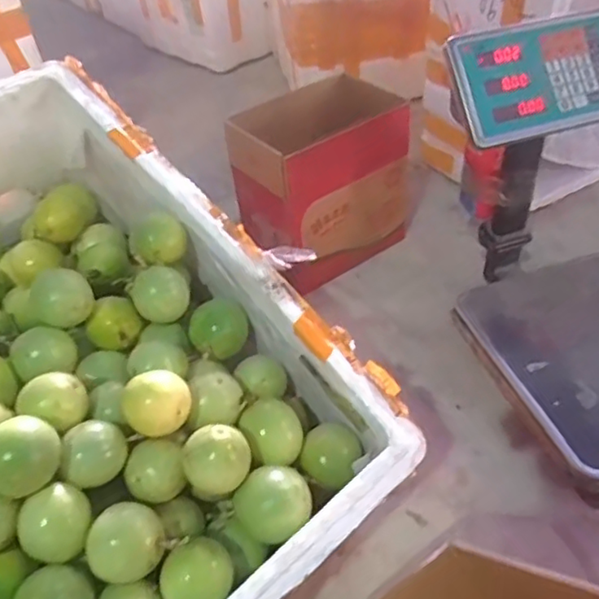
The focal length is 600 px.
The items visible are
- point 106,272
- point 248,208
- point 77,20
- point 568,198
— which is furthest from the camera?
point 77,20

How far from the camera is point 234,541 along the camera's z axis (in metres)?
0.522

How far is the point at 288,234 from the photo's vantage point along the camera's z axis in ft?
3.254

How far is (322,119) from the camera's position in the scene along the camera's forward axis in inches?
37.41

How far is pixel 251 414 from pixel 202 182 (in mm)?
1131

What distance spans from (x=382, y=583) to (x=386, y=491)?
0.831 feet

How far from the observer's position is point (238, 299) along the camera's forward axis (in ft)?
2.047

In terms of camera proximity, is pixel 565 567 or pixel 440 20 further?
pixel 440 20

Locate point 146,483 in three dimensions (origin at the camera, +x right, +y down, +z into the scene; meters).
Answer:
(-0.129, 0.155, 0.507)

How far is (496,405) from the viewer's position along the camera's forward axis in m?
0.874

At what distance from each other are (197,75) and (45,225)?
1316 mm

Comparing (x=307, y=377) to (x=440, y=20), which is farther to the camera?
(x=440, y=20)

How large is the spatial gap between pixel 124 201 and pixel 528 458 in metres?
0.619

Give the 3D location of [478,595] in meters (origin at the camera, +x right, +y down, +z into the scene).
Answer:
(0.161, 0.265, 0.540)

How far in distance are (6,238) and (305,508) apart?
1.754 ft

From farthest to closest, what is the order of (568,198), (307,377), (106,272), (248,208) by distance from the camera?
(568,198) → (248,208) → (106,272) → (307,377)

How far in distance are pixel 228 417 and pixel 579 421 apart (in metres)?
0.462

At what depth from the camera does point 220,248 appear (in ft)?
1.984

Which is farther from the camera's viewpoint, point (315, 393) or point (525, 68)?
point (525, 68)

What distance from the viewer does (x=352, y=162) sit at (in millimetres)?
978

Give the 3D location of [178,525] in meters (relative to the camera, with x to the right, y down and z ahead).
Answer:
(-0.102, 0.191, 0.509)

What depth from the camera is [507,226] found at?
0.957 m

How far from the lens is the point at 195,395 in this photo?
546 millimetres
